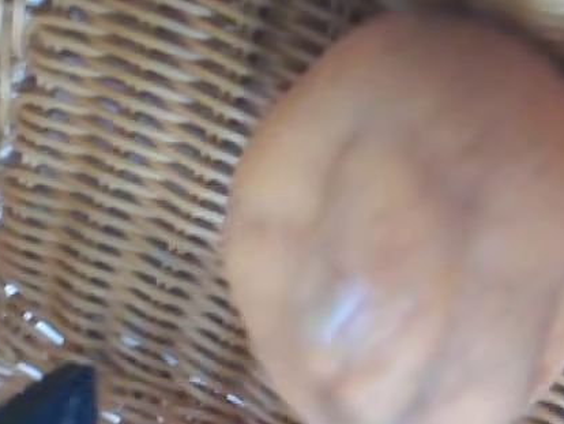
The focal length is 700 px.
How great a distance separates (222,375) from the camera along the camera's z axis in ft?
0.63

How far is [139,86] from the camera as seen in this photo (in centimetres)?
17.7

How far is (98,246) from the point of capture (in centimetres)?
19.2

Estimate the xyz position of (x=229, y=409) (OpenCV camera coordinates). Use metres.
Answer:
(-0.014, 0.054, 0.193)

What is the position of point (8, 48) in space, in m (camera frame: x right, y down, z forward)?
(-0.067, -0.040, 0.180)

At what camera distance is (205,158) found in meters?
0.18

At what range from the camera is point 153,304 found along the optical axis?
0.19 meters

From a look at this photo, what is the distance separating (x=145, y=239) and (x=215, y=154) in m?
0.03

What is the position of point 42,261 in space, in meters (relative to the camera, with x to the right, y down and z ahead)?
(-0.065, 0.014, 0.199)

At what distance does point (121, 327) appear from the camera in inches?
7.76

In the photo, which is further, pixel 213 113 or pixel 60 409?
pixel 213 113

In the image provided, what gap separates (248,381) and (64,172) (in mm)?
73

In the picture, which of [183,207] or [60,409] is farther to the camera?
[183,207]

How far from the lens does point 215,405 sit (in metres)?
0.19

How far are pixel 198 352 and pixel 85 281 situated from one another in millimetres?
37

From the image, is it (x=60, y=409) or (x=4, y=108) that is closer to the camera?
(x=60, y=409)

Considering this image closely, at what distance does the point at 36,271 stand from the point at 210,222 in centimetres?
5.5

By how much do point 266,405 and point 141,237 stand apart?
0.06 meters

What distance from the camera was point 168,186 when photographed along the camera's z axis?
7.13 inches

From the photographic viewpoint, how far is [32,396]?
0.344ft
